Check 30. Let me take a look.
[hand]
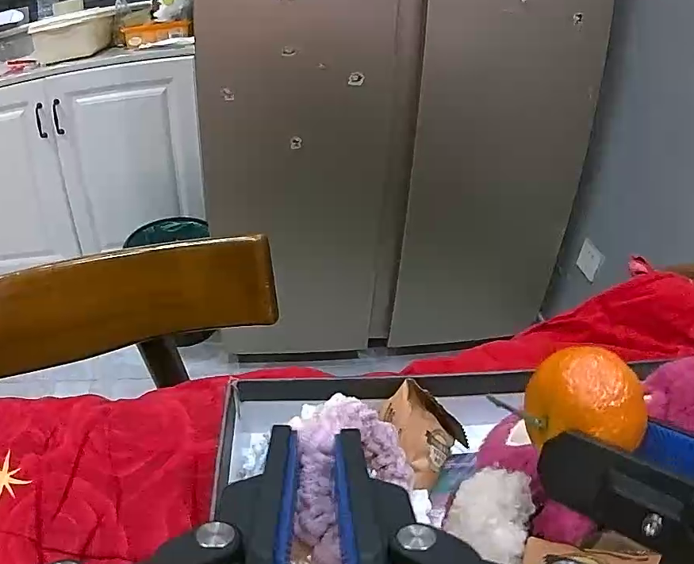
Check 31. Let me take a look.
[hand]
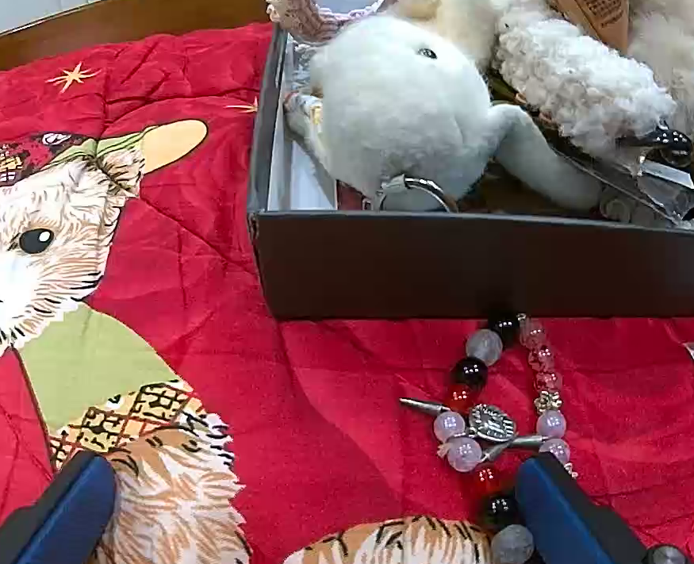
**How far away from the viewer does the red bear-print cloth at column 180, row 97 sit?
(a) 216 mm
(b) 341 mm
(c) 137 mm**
a

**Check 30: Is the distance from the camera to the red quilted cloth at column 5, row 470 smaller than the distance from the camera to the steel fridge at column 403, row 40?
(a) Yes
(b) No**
a

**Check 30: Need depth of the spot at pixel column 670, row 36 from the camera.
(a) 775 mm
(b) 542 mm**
a

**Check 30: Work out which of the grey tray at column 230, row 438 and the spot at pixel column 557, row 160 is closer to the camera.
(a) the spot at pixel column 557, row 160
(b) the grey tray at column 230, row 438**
b

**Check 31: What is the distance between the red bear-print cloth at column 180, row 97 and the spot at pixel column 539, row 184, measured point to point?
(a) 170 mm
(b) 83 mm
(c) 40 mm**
a

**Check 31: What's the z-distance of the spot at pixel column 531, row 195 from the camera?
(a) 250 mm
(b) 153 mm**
b

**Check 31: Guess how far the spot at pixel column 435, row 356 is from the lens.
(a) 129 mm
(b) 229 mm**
a

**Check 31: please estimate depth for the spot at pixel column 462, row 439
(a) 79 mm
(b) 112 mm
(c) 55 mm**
b

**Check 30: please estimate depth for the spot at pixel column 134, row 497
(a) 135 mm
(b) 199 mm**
b

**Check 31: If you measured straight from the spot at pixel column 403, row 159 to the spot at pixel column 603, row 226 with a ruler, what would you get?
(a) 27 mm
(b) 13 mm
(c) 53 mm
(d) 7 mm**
c

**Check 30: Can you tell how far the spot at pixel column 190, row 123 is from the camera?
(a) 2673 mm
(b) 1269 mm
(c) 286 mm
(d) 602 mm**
b

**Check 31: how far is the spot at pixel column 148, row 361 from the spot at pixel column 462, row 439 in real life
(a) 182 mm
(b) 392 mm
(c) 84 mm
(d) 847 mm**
c

